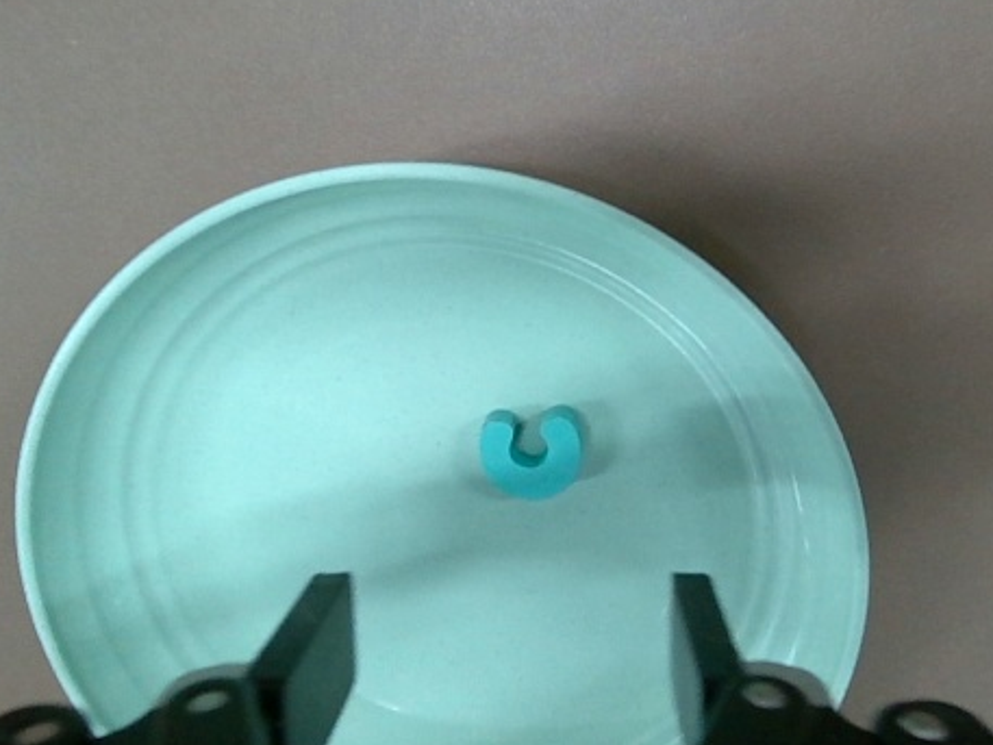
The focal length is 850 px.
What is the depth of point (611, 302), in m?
0.192
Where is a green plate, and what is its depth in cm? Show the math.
Position in the image: (122, 350)
Edge pixels: (18, 484), (857, 484)
Span in pixels = 857 − 18 = 839 px
Actual span ≈ 18.9 cm
Distance from the camera = focal length × actual span / span in pixels = 850 × 18.9 / 839 = 19.1 cm
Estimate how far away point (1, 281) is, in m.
0.208
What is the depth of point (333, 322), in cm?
20.0
